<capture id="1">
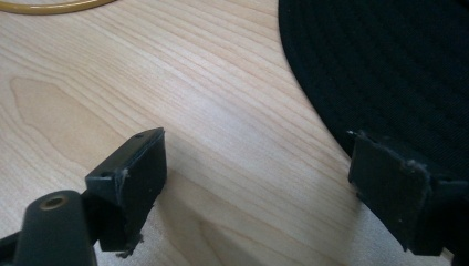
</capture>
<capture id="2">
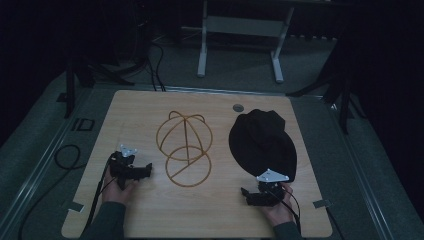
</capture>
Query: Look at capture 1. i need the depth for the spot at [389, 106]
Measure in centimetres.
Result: 11.5
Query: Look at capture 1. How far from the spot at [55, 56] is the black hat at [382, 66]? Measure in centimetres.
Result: 18.5
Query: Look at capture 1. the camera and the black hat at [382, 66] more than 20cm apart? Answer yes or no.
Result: No
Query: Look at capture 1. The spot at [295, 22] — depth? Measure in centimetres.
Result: 15.1
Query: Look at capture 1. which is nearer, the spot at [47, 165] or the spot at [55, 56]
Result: spot at [47, 165]
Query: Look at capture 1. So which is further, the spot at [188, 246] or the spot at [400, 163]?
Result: spot at [188, 246]
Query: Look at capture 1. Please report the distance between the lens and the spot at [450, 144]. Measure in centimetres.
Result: 10.2
